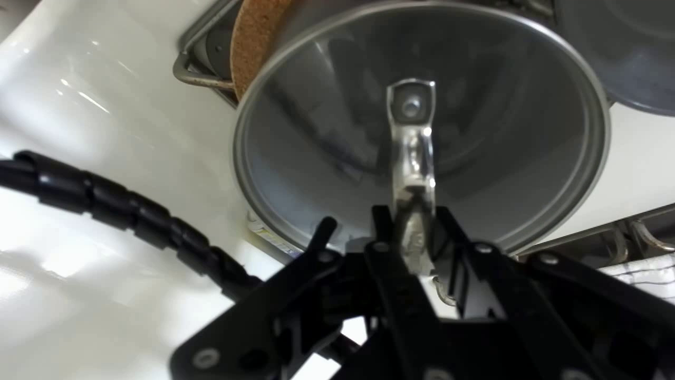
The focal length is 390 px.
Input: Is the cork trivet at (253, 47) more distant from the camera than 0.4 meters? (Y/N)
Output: N.
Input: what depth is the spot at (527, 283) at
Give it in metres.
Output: 0.101 meters.
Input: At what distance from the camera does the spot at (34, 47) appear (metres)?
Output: 0.264 meters.
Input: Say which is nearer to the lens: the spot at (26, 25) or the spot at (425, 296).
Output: The spot at (425, 296).
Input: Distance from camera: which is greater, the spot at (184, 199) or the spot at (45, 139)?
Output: The spot at (184, 199).
